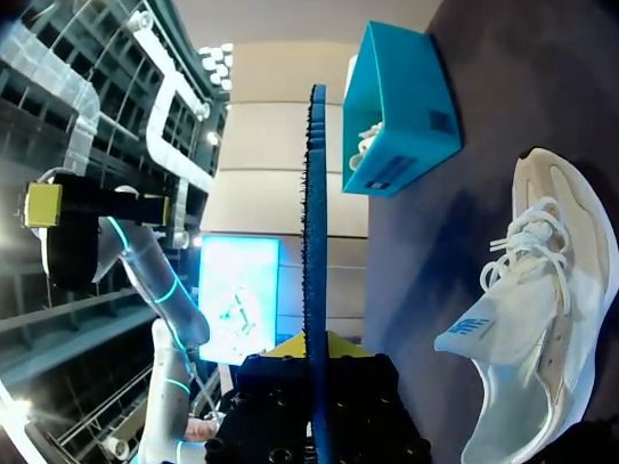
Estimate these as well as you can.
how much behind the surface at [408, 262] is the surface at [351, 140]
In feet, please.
Something like 0.5 ft.
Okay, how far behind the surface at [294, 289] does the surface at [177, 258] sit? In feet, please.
By about 14.2 ft.
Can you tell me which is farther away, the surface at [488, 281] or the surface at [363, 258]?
That's the surface at [363, 258].
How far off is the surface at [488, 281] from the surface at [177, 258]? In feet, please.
23.9 ft
